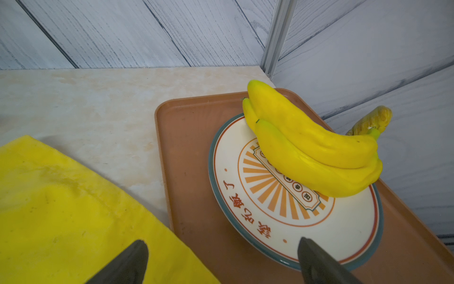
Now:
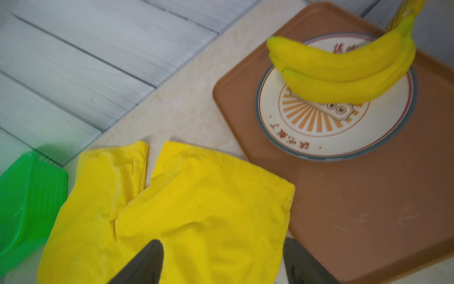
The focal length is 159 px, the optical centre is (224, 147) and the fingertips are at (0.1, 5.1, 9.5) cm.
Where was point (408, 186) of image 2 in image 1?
out of view
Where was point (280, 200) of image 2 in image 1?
out of view
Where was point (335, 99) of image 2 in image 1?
[308, 180]
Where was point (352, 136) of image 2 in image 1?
[320, 237]
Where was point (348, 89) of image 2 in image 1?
[328, 173]
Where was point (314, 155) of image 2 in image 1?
[275, 251]
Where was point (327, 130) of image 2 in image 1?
[292, 216]
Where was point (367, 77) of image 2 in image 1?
[346, 169]
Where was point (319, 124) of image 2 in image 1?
[283, 205]
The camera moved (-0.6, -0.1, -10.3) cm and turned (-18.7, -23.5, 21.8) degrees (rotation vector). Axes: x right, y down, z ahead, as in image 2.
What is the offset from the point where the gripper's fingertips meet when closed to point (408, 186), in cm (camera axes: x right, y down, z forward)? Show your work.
Same point in image 1: out of view, so can't triangulate
Estimated depth: about 18.4 cm
Right of the camera: about 21.4 cm
Down from the camera: about 4.2 cm
Offset = (right, down, depth) - fingertips = (21.4, 4.2, 18.4) - (0.1, 5.1, 9.5) = (21.3, -0.9, 8.9) cm
Would closing now pinch that exact spot? no
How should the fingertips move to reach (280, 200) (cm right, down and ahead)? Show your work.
Same point in image 1: out of view, so can't triangulate
Estimated depth: about 23.4 cm
Right of the camera: about 8.3 cm
Down from the camera: about 7.3 cm
Offset = (right, down, depth) - fingertips = (8.3, 7.3, 23.4) - (0.1, 5.1, 9.5) = (8.2, 2.2, 13.9) cm
Would closing now pinch that exact spot? no
